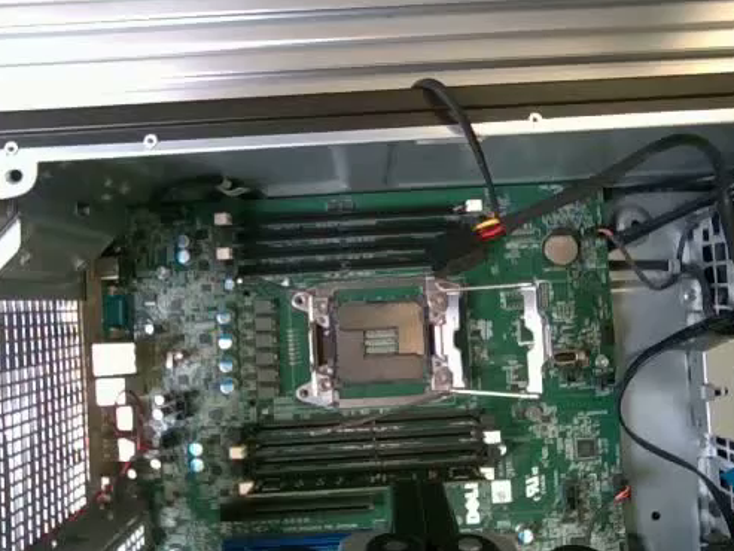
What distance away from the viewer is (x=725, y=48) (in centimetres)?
37.5

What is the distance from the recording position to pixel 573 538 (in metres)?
0.35

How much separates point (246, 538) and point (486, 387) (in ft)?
0.56

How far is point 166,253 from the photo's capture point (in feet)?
1.17

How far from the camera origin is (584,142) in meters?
0.23

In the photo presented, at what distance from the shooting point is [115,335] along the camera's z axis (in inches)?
13.65

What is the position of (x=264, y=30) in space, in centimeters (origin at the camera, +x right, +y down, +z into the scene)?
(-6.7, -16.0, 38.3)

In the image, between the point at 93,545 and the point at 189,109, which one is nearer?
the point at 189,109

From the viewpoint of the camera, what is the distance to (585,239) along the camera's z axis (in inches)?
14.01

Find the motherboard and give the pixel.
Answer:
(553, 361)

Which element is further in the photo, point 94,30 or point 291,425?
point 94,30

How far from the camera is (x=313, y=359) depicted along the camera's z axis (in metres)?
0.35

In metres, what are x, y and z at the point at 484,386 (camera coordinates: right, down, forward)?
(0.071, 0.067, 0.352)

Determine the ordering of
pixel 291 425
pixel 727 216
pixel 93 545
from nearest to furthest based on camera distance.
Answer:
1. pixel 727 216
2. pixel 93 545
3. pixel 291 425

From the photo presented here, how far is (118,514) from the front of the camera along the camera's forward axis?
1.070 feet

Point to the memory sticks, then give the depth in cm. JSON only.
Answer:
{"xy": [361, 437], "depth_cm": 34.8}

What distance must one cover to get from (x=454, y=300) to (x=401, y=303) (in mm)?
33

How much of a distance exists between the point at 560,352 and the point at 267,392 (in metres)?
0.18

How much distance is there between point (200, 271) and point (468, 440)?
190 mm
